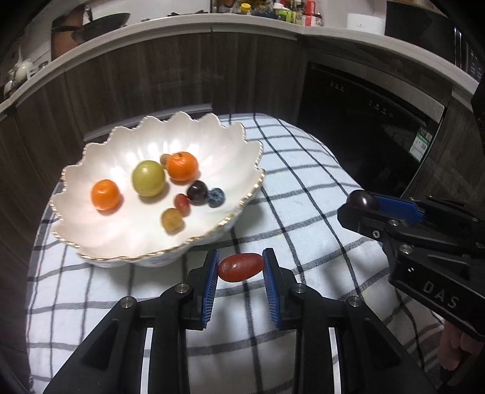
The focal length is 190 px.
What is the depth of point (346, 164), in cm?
58.4
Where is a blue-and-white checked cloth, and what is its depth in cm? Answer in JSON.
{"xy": [239, 355], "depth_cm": 12.1}
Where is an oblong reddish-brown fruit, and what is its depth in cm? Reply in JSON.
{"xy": [239, 267], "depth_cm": 11.0}
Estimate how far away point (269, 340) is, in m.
0.130
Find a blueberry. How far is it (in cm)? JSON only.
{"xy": [216, 197], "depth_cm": 21.7}
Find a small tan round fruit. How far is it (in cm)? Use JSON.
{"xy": [170, 219], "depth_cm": 18.5}
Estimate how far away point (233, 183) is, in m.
0.235
